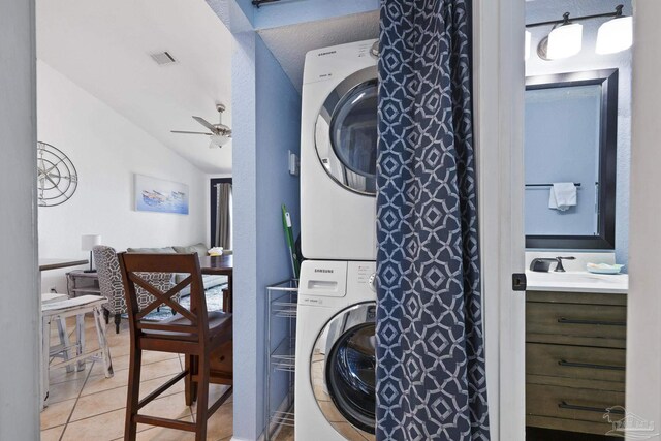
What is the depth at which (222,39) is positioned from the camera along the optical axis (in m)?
2.88

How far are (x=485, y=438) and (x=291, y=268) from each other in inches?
49.2

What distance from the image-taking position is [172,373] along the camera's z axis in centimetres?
232

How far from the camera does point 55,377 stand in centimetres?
229

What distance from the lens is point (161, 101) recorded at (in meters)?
4.19

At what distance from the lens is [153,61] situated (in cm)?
339

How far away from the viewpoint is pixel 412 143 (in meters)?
1.10

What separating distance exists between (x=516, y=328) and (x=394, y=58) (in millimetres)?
1021

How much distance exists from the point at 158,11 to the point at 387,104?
8.78 ft

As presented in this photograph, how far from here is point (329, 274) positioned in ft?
4.28

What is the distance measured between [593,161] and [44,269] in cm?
333

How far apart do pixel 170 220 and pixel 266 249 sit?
4.89m

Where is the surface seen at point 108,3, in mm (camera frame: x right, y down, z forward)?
(-1913, -1873, 2664)

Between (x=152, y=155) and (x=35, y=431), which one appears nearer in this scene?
(x=35, y=431)

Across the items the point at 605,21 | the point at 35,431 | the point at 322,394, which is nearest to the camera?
the point at 35,431

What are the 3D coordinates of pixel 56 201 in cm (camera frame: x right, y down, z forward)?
(-338, -23, 380)

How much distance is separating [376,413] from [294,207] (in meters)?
1.25

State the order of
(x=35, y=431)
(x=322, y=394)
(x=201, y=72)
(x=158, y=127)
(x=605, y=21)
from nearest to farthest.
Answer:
(x=35, y=431) → (x=322, y=394) → (x=605, y=21) → (x=201, y=72) → (x=158, y=127)

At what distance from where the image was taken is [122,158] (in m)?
4.67

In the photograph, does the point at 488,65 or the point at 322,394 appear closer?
the point at 488,65

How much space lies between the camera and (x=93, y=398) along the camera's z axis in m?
2.01

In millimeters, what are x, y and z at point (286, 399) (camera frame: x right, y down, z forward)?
(-261, 1060, 1831)

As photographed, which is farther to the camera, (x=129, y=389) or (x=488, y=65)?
(x=129, y=389)
